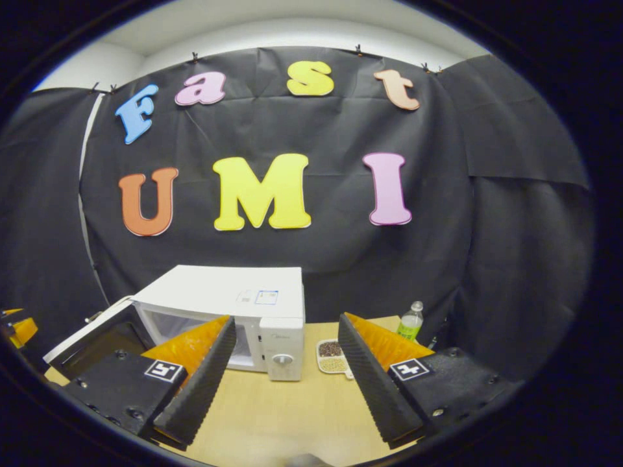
What is the depth value of point [232, 223]? [millimetres] A rough figure will do. -> About 718 mm.
Guess how far point [219, 107] is from the lens. [millimetres] A rough figure will do. -> About 614 mm.
Range to point [317, 378]? [millimetres] A rough figure will do. -> About 412 mm.
